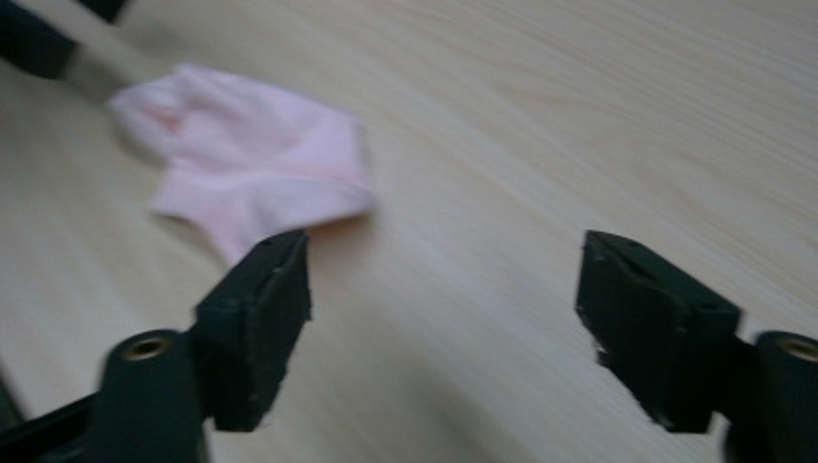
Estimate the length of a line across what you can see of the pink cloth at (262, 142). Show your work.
True span: about 8.8 cm
Edges: (163, 182), (341, 112)
Span in pixels = sqrt((341 - 163)^2 + (182 - 112)^2) = 191 px
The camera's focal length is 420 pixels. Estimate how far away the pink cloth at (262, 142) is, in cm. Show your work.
Depth = focal length * true span / span in pixels = 420 * 8.8 / 191 = 19.4 cm
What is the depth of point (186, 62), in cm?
23.0
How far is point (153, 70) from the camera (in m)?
0.227
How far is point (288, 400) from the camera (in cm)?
14.5
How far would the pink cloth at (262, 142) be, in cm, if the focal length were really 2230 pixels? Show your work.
Depth = focal length * true span / span in pixels = 2230 * 8.8 / 191 = 102.7 cm
